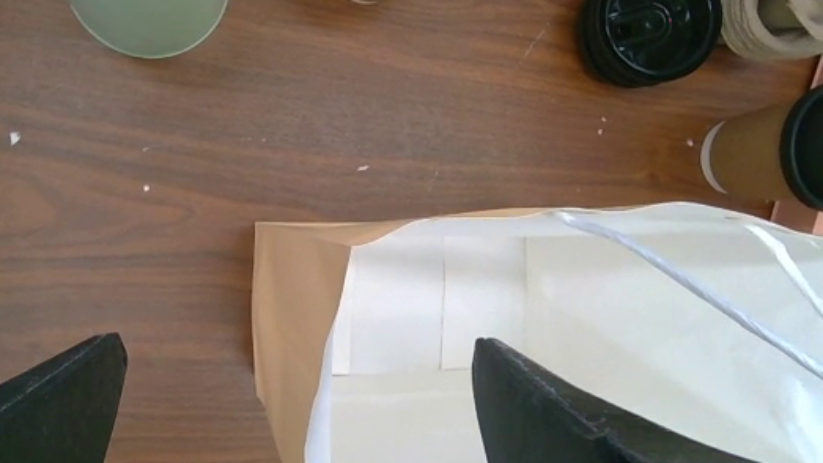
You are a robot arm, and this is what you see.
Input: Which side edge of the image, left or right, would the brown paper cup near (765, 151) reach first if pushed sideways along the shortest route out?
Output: right
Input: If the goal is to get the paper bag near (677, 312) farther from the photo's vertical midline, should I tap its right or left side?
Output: left
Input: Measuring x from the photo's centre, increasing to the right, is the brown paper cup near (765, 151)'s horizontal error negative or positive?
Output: positive
